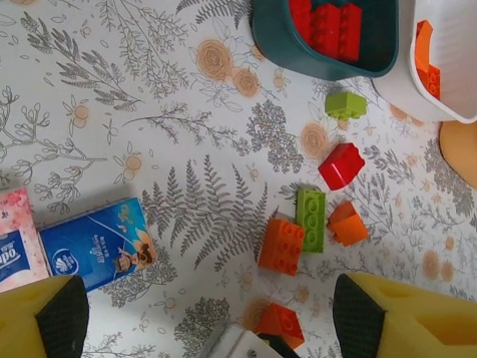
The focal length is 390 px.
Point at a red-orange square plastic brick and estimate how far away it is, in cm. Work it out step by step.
Position in the image: (281, 254)
Edges: (276, 270), (288, 221)
Span in pixels = √((288 − 276)² + (270 − 221)²) = 50 px
Actual span ≈ 4.6 cm
Distance = focal length × actual span / span in pixels = 390 × 4.6 / 50 = 35.9 cm
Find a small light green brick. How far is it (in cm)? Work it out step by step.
Position in the image: (343, 105)
Edges: (325, 106), (366, 106)
Span in pixels = 366 − 325 = 41 px
Actual span ≈ 4.4 cm
Distance = focal length × actual span / span in pixels = 390 × 4.4 / 41 = 41.9 cm
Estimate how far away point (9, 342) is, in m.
0.062
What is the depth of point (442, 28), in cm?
57.5
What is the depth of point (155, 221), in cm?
32.8
